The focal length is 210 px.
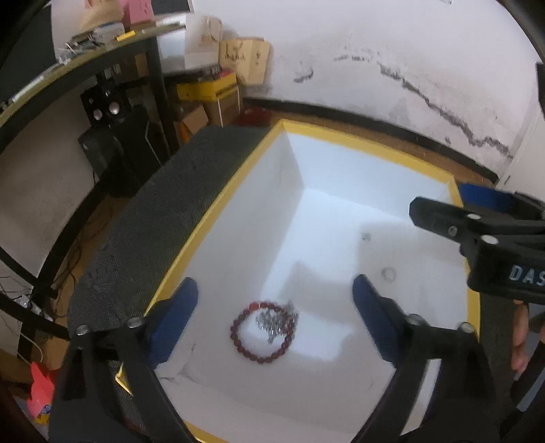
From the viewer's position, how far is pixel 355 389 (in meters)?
0.150

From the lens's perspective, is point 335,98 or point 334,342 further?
point 335,98

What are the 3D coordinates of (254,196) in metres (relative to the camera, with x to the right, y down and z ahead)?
(-0.021, -0.027, 0.231)

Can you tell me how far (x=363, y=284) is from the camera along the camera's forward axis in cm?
9.9

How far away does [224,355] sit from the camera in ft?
0.576

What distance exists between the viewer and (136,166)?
2.519 ft

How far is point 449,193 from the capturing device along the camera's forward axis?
19.3 cm

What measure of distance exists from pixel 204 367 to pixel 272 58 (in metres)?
1.625

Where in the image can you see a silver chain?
[272, 322]

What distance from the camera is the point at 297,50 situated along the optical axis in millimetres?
1062

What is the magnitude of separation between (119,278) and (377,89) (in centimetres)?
163.2

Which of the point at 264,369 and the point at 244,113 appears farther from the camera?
the point at 244,113

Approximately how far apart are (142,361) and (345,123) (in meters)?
1.667

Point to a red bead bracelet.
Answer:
[235,332]

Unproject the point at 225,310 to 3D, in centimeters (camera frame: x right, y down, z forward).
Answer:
(-5.2, 9.7, 20.5)

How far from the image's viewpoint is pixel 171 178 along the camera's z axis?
0.337 m

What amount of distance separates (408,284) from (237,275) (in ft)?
0.713

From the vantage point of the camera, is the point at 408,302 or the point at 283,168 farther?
the point at 283,168

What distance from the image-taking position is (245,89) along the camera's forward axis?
1393 millimetres
